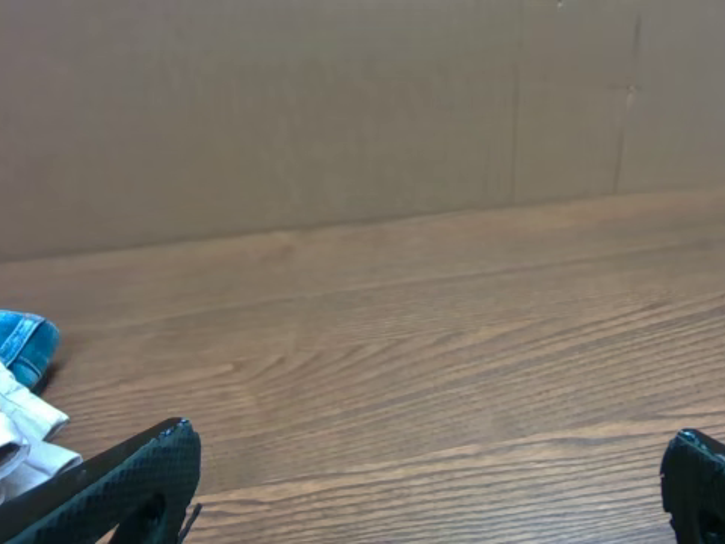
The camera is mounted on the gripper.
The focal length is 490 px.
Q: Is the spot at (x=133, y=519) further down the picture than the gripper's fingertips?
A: yes
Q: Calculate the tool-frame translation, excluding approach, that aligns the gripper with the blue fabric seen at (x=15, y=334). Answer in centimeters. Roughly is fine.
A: left 30 cm, down 12 cm
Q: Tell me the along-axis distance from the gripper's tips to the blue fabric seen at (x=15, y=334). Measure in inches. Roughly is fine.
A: roughly 9 in
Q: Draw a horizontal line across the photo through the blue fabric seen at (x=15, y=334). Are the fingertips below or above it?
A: below
